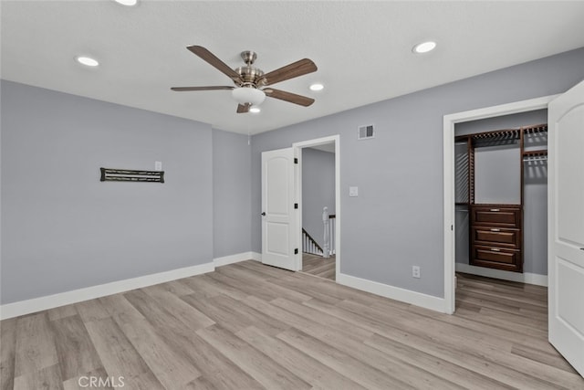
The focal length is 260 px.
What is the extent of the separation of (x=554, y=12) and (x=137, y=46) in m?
3.09

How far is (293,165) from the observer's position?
449 centimetres

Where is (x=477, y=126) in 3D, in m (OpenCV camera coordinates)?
(2.99, -1.10, 4.18)

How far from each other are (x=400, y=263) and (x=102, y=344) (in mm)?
3185

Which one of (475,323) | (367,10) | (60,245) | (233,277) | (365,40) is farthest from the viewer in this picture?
(233,277)

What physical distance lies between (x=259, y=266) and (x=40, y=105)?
375 centimetres

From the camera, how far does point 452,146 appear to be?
288 centimetres

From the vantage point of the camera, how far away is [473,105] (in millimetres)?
2721

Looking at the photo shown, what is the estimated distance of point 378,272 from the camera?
3.43 m

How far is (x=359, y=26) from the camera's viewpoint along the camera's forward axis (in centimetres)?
192

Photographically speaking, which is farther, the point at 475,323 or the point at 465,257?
the point at 465,257

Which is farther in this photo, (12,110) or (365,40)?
(12,110)

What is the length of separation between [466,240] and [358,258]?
6.98 ft

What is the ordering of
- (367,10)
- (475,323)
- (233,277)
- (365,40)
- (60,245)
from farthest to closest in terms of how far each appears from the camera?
1. (233,277)
2. (60,245)
3. (475,323)
4. (365,40)
5. (367,10)

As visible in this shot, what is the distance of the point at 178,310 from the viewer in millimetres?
2943

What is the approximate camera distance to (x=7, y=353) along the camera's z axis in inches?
85.5

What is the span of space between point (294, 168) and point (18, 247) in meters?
3.61

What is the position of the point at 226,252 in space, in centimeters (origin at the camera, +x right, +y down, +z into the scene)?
(-125, 110, 496)

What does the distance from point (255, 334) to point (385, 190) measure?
227cm

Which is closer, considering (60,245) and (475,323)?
(475,323)

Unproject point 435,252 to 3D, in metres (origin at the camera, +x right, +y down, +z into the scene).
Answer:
(1.63, 0.65, 2.95)

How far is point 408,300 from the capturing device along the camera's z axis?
3.14m

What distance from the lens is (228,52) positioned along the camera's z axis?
2.23 metres
